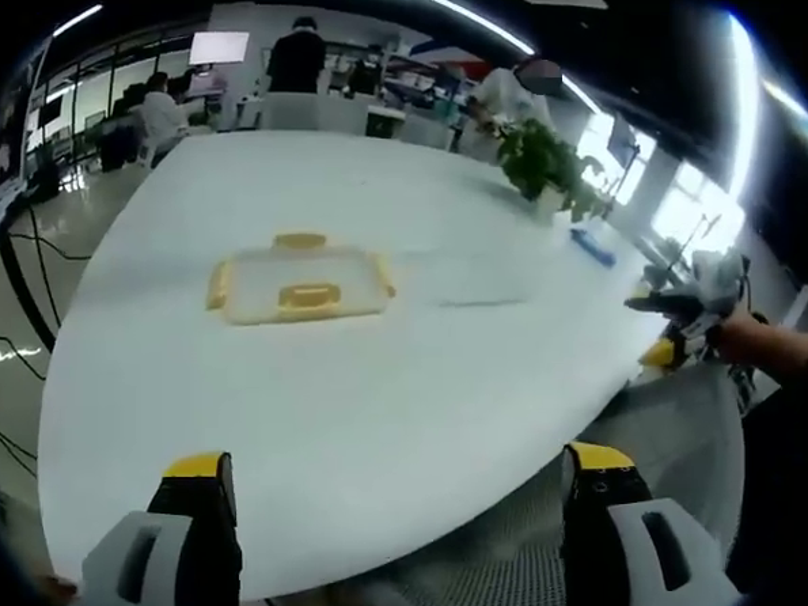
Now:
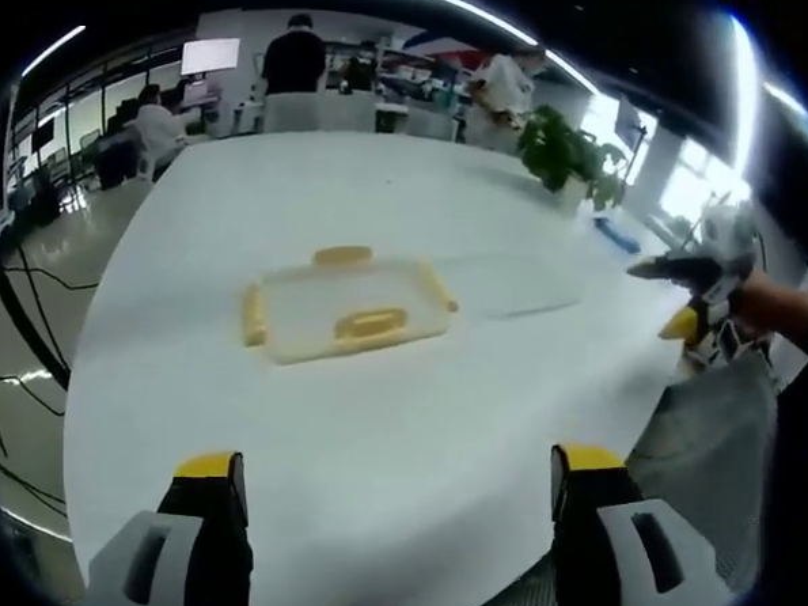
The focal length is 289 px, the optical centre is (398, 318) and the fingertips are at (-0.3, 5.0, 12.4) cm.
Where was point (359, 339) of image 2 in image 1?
[298, 308]
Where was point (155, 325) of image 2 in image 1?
[138, 289]
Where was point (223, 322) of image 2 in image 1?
[193, 288]
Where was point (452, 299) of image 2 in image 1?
[391, 284]
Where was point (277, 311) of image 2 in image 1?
[237, 282]
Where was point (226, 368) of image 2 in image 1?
[189, 326]
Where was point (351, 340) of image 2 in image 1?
[291, 308]
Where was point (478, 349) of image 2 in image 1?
[411, 330]
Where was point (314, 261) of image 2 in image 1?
[274, 243]
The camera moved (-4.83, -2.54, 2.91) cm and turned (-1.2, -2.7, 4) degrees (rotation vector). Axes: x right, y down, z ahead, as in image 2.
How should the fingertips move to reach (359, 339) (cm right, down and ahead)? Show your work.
Same point in image 1: (298, 308)
Lens distortion: too large to triangulate
Depth ≈ 23.2 cm
Right of the camera = (x − centre x) × depth / focal length = (359 − 398) × 23.2 / 289 = -3.1 cm
Down from the camera = (y − centre y) × depth / focal length = (339 − 318) × 23.2 / 289 = 1.7 cm
Offset = (right, down, depth) − fingertips = (-3.1, 1.7, 23.2) − (-0.3, 5.0, 12.4) = (-2.8, -3.3, 10.8) cm
Between the fingers? no
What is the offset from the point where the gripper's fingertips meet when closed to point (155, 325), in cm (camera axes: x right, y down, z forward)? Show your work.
Same point in image 1: (138, 289)
Lens distortion: too large to triangulate
Depth ≈ 20.7 cm
Right of the camera ≈ -23.8 cm
Down from the camera ≈ 0.6 cm
Offset = (right, down, depth) − fingertips = (-23.8, 0.6, 20.7) − (-0.3, 5.0, 12.4) = (-23.5, -4.4, 8.3) cm
Between the fingers? no
